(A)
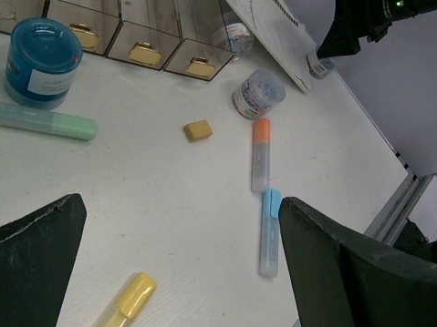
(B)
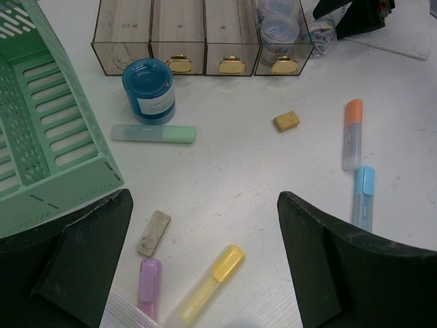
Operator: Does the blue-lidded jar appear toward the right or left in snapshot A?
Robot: left
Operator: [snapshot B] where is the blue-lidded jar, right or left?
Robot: left
